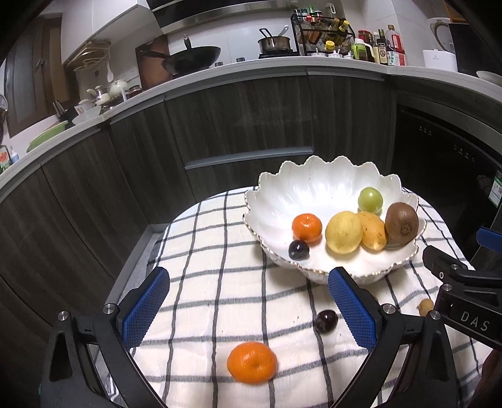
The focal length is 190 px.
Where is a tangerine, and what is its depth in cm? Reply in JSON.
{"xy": [251, 363], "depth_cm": 13.4}
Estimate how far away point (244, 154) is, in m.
0.804
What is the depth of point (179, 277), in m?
0.273
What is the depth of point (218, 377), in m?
0.148
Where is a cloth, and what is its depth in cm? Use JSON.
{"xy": [229, 296], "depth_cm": 23.7}
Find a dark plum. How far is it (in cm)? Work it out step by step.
Location: (298, 249)
Opposite edges: (288, 250), (309, 250)
Size in pixels = 309 − 288 = 21 px
True size ≈ 2.9 cm
Distance from the camera = focal length × true size / size in pixels = 190 × 2.9 / 21 = 26.2 cm
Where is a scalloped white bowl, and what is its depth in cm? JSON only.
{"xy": [323, 189], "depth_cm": 37.0}
